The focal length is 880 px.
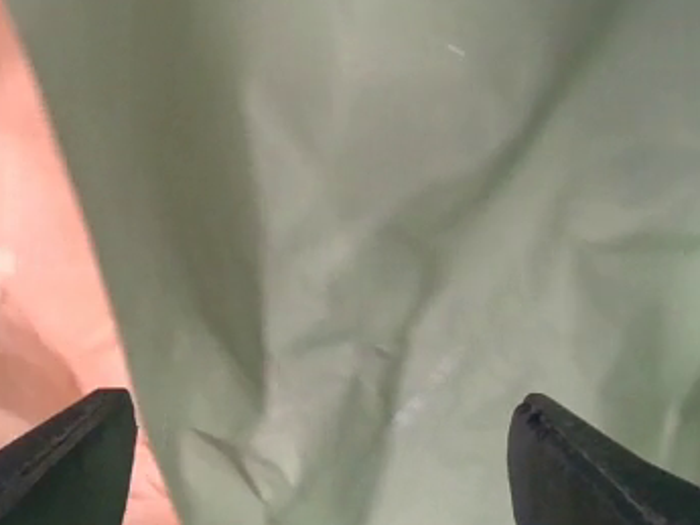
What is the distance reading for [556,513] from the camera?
0.118 meters

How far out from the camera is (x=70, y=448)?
11.4 cm

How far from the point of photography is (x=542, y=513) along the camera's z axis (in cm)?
12.5

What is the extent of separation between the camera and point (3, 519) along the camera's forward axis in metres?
0.090

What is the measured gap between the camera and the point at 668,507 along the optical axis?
0.302ft

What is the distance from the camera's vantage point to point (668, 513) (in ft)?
0.296
